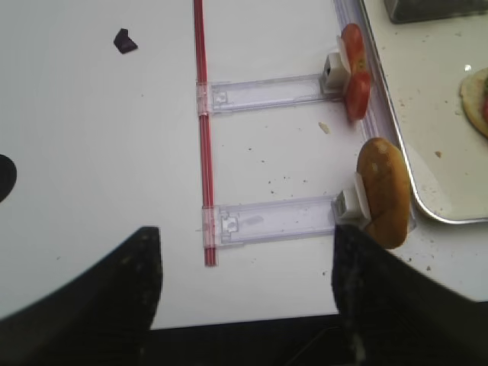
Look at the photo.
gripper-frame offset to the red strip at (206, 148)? 3.8cm left; 5.3cm down; 25.8cm forward.
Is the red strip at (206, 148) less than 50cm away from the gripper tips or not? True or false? True.
